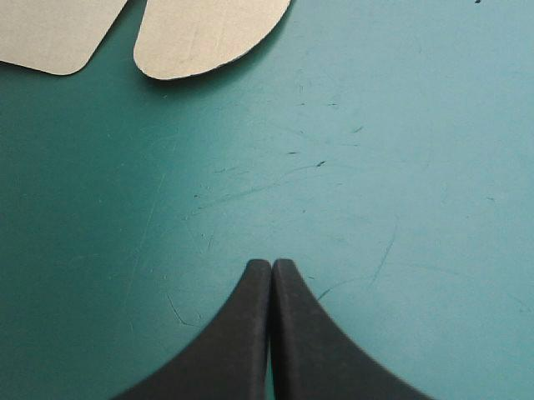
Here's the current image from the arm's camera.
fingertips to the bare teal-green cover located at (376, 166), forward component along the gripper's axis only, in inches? Roughly 5.4 inches.
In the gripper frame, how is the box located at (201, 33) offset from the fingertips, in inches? Left: 1.7 inches, then up: 2.7 inches, then forward: 7.3 inches.
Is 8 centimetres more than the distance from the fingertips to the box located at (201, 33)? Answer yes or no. No.
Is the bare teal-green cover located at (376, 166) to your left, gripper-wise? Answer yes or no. No.
